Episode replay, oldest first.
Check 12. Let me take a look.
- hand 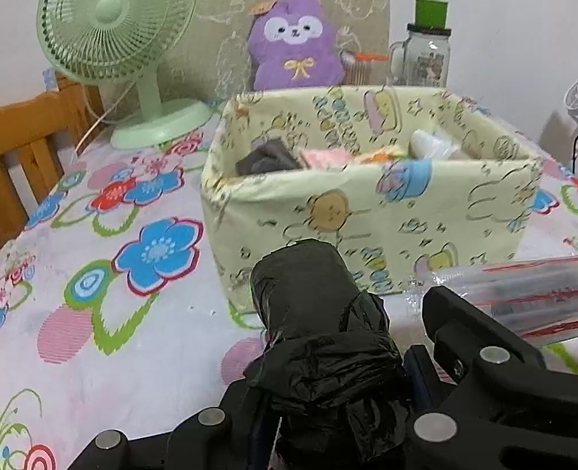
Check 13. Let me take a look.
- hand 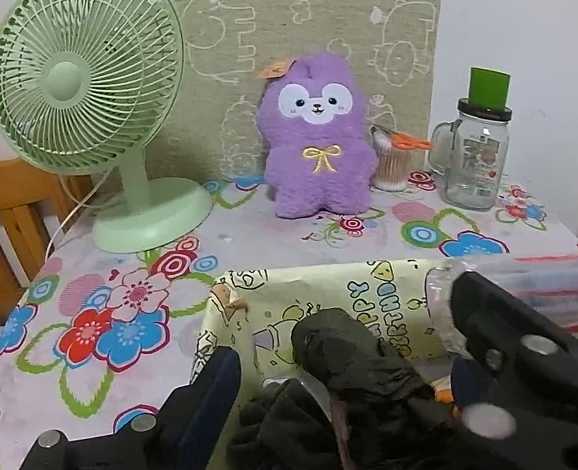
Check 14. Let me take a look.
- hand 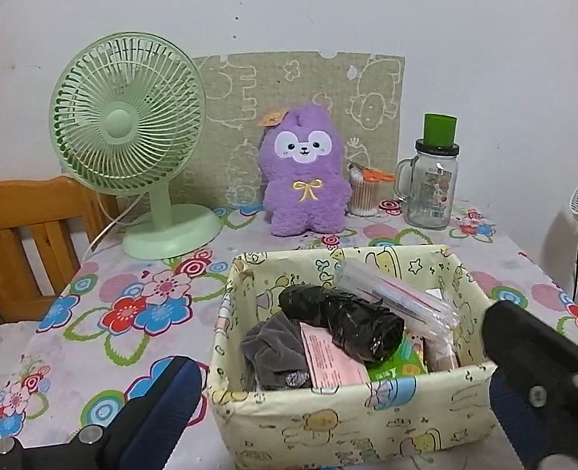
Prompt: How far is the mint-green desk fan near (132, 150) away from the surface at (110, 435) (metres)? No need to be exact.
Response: ~0.40 metres.

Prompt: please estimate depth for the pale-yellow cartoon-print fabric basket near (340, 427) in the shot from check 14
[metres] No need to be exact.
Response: ~0.18 metres.

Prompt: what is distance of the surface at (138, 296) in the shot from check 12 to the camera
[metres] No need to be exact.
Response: ~0.25 metres.

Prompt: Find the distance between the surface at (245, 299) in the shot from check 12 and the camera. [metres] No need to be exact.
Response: ~0.21 metres.

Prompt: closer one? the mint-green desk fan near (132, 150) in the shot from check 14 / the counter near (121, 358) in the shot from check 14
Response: The counter.

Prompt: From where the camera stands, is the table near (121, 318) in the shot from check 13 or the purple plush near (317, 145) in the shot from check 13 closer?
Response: The table.

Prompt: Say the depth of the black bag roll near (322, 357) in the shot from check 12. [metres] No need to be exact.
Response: ~0.09 metres.

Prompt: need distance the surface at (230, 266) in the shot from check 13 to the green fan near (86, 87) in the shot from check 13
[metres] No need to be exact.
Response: ~0.23 metres.

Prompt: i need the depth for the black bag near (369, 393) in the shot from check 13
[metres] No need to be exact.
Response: ~0.13 metres.

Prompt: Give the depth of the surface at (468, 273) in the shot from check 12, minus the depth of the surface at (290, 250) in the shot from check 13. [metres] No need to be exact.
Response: -0.26 metres.

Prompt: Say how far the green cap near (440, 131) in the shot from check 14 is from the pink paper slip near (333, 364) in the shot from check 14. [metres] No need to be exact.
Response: ~0.41 metres.

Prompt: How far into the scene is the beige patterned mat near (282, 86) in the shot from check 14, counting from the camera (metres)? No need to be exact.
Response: ~0.59 metres.

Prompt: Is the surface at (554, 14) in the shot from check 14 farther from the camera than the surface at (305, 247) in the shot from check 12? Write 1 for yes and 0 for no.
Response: 1

